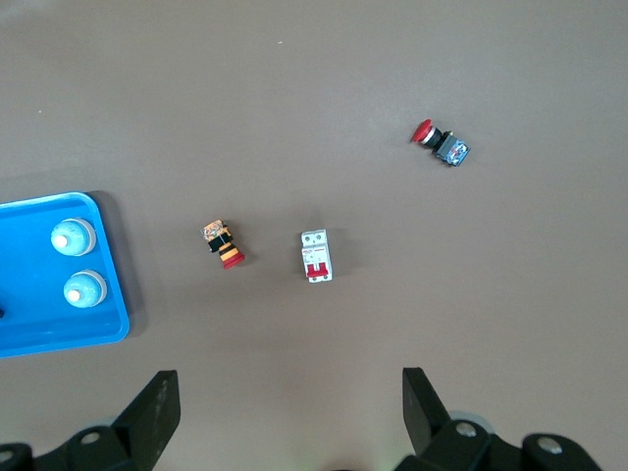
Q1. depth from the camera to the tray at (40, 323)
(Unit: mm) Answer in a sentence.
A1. The tray at (40, 323) has a depth from the camera of 684 mm.

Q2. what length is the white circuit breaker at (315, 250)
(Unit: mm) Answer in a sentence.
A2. In real life, the white circuit breaker at (315, 250) is about 76 mm long.

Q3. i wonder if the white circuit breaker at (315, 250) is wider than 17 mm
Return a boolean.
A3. true

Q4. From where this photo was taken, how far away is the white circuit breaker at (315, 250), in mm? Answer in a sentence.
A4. From the viewpoint of this photo, the white circuit breaker at (315, 250) is 562 mm away.

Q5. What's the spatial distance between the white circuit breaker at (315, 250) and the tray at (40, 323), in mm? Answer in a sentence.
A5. The straight-line distance between the white circuit breaker at (315, 250) and the tray at (40, 323) is 533 mm.

